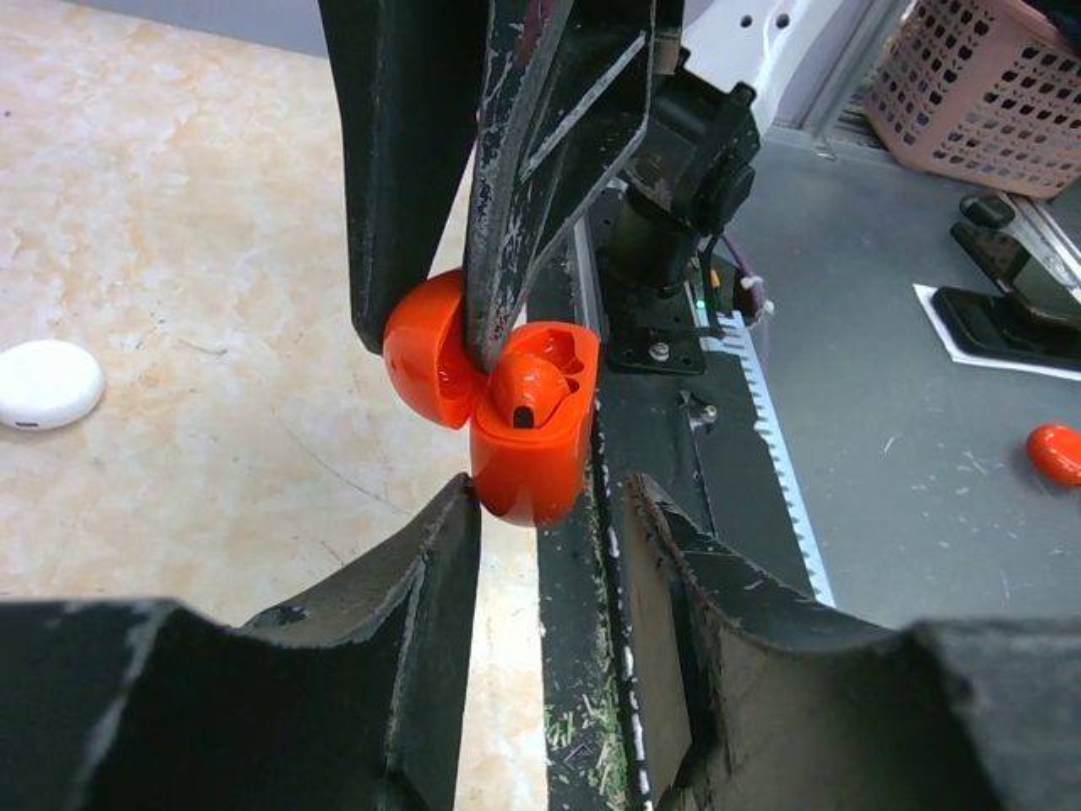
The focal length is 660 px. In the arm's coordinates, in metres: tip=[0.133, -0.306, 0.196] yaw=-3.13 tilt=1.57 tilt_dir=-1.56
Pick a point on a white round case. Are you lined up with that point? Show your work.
White round case: pixel (48, 384)
Where the gripper would land if it went straight down: (553, 491)
Offset right in the picture ≈ -0.220 m
Offset up in the picture ≈ 0.127 m
Picture right, in the arm's axes = (cos(yaw), sin(yaw)) = (cos(-3.13), sin(-3.13)) = (-1.000, -0.012)
Picture up, in the arm's axes = (-sin(yaw), cos(yaw)) = (0.012, -1.000)
Move = offset right × picture right + offset up × picture up = -0.220 × (-1.000, -0.012) + 0.127 × (0.012, -1.000) = (0.222, -0.124) m
New position = tip + move = (0.133, -0.306) + (0.222, -0.124) = (0.355, -0.430) m
Length of the move = √(0.222² + (-0.124)²) = 0.254 m
Lined up (within 0.02 m)? 0.254 ≥ 0.02, so no
